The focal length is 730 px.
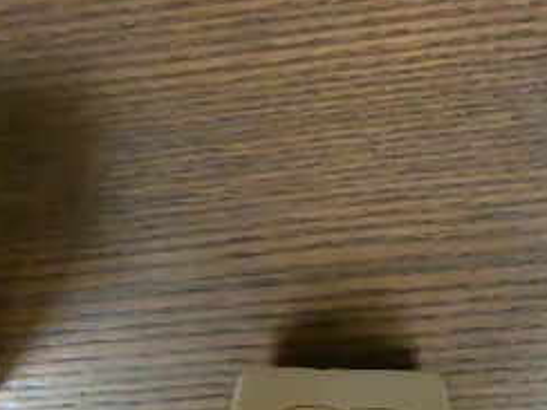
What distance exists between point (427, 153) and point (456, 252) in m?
0.015

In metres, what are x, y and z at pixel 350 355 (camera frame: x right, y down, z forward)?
(0.012, 0.023, 0.110)

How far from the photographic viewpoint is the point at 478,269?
104 millimetres

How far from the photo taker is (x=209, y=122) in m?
0.107

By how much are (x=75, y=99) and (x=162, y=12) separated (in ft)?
0.060

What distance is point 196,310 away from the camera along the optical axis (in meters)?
0.112

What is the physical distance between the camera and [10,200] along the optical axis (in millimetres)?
114

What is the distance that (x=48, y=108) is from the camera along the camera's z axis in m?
0.110

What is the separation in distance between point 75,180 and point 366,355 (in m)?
0.051

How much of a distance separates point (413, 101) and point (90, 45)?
47 mm

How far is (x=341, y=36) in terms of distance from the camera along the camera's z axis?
101 millimetres

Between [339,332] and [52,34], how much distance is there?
0.060 metres

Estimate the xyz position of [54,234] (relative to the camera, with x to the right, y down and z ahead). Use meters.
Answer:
(-0.033, 0.005, 0.114)

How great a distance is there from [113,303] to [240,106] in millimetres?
37

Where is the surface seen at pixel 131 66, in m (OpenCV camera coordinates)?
(-0.020, -0.020, 0.107)

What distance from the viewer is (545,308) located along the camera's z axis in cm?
10.4

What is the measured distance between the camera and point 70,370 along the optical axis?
0.118m

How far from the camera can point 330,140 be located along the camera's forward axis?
0.342 ft
